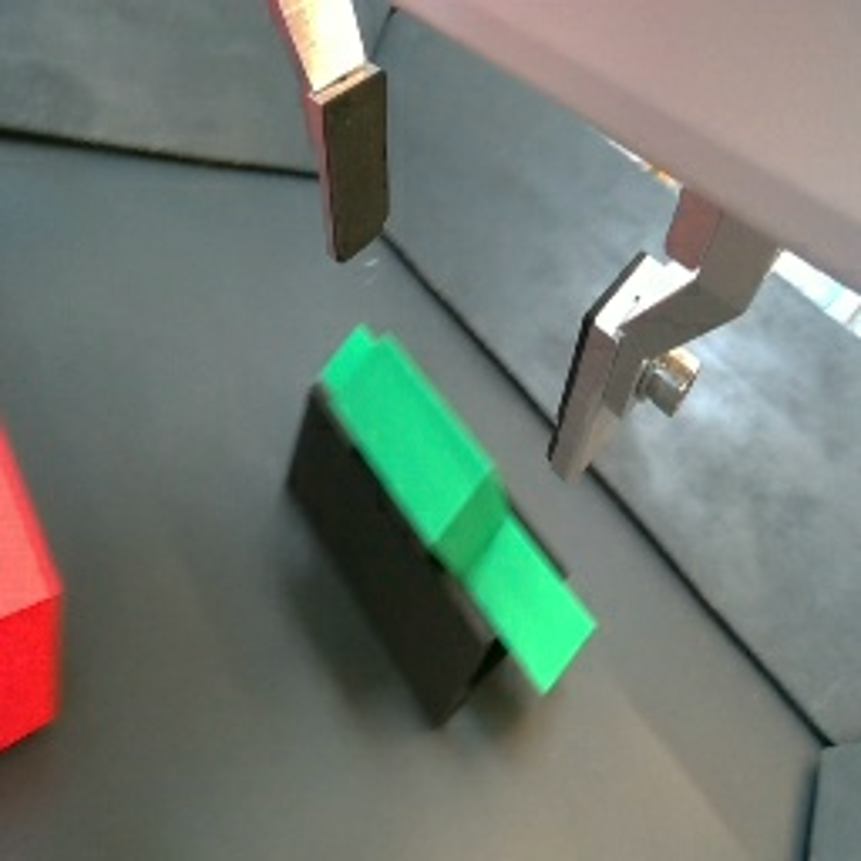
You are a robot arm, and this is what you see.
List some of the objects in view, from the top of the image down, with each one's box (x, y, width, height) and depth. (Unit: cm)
- green plastic block: [323, 333, 185, 242], 19.2 cm
- black plastic holder: [289, 387, 215, 339], 22.0 cm
- green plastic block: [464, 515, 131, 178], 22.6 cm

